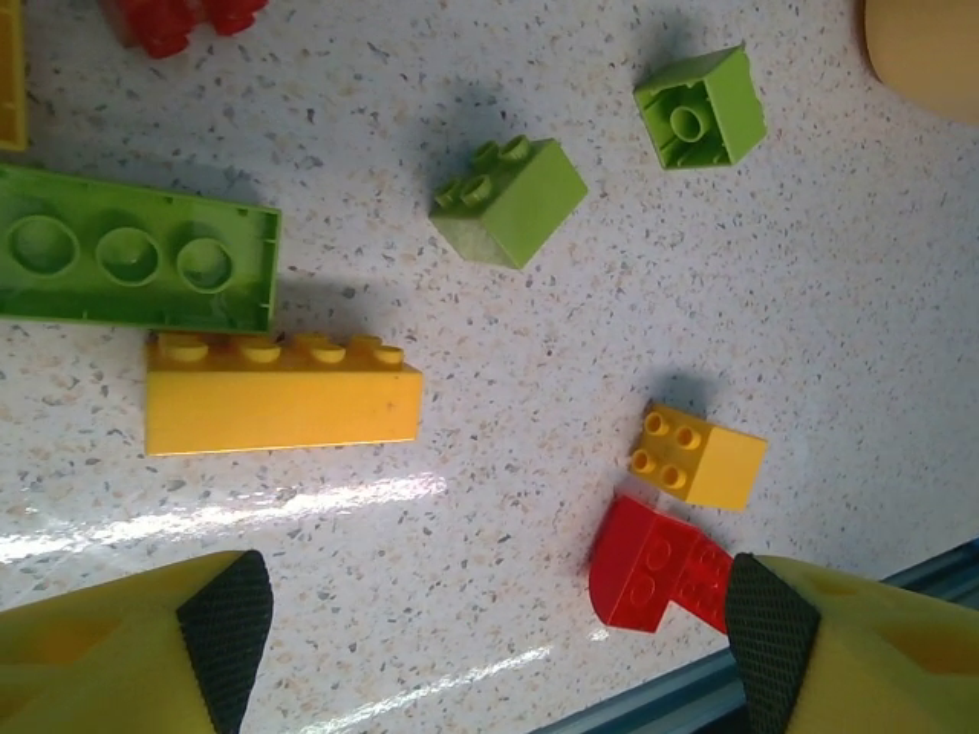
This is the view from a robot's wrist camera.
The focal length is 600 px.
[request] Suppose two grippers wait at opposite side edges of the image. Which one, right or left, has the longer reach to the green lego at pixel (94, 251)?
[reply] right
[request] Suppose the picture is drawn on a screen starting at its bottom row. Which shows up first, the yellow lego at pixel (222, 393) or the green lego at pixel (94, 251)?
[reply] the yellow lego
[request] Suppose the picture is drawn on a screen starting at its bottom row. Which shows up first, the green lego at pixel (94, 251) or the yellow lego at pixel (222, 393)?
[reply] the yellow lego
